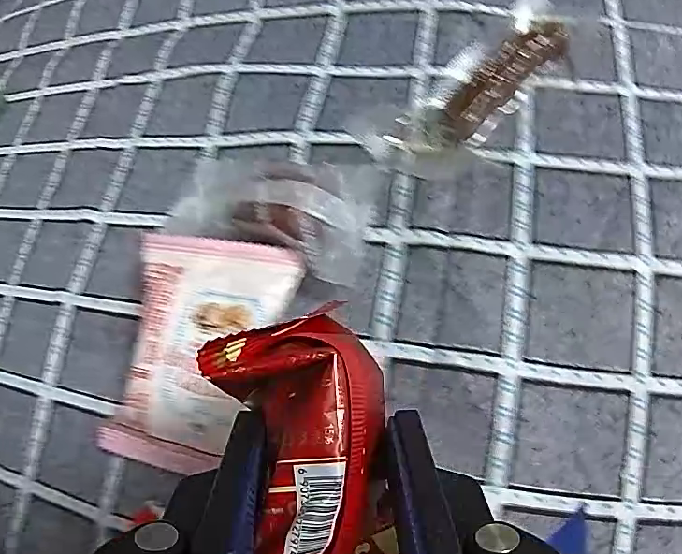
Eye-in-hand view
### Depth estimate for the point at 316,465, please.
Depth: 100 millimetres.

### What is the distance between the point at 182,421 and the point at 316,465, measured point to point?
The distance is about 84 millimetres.

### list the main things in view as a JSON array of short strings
["red packet with a barcode", "pink and white packet", "clear wrapper with something dark brown inside", "brown wrapped item with clear ends", "blue pointed object at the bottom edge", "black gripper fingers"]

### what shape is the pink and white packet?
It's roughly rectangular and looks like a flat pouch.

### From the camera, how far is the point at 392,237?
Roughly 195 millimetres.

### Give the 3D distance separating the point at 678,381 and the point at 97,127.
About 265 millimetres apart.

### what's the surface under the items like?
It's a dark grey surface with a grid of white cord-like lines across it.

